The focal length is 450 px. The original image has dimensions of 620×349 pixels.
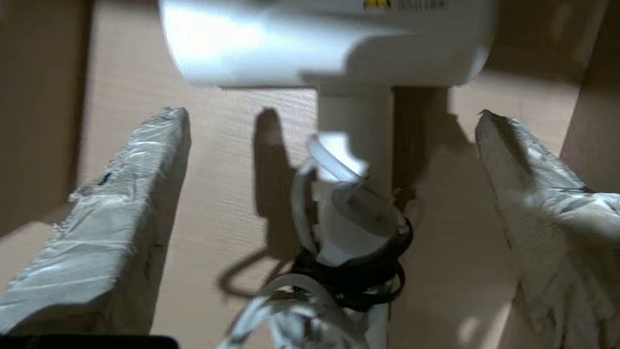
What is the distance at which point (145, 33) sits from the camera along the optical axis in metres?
0.218

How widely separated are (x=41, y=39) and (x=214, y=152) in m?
0.094

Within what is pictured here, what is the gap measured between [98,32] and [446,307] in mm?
230

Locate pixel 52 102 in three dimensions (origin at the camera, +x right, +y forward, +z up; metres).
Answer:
(-0.127, 0.213, 0.035)

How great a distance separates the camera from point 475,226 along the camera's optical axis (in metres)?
0.231

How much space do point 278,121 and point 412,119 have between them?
0.067 meters

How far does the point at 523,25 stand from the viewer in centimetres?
20.6

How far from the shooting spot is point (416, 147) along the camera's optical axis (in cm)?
22.7

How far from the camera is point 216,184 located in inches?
9.01

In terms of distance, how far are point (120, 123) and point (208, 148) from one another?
0.049 metres

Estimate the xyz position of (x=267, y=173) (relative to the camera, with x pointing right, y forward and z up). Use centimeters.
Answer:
(-2.2, 22.5, 0.1)

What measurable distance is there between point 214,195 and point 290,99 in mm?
63

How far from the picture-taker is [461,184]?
0.745 ft

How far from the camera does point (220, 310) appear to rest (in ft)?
0.800

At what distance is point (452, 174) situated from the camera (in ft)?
0.744

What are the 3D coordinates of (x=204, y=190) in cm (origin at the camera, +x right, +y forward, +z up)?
(-5.5, 23.0, -0.8)

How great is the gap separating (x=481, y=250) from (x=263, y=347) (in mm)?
127

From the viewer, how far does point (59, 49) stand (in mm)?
209
